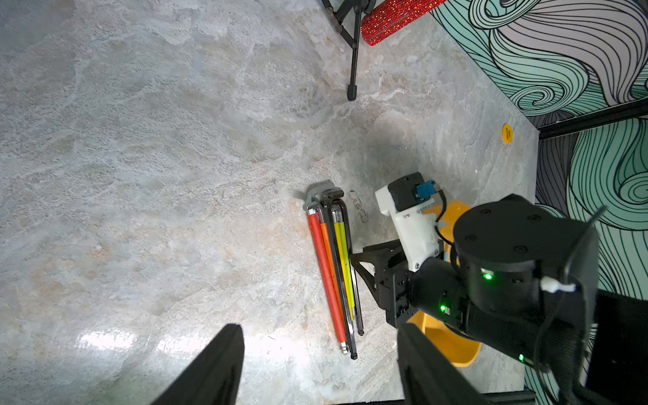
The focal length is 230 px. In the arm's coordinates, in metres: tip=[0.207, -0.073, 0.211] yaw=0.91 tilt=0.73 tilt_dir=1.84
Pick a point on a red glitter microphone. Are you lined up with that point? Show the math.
Red glitter microphone: at (395, 13)
Going straight down, the gripper lands at: (238, 265)
Gap right in the picture ≈ 0.167 m
Gap up in the picture ≈ 0.305 m
Picture right, in the arm's axes = (cos(yaw), sin(yaw)) = (cos(0.91), sin(0.91)) = (0.614, 0.790)
Picture up, in the arm's axes = (-sin(yaw), cos(yaw)) = (-0.790, 0.614)
Move = gap right * picture right + gap up * picture up = 0.167 * (0.614, 0.790) + 0.305 * (-0.790, 0.614) = (-0.138, 0.319) m
New position = tip + move = (0.207, -0.073) + (-0.138, 0.319) = (0.069, 0.246) m
Length of the move = sqrt((-0.138)^2 + 0.319^2) = 0.348 m
Lined up (within 0.02 m)? 0.348 >= 0.02, so no
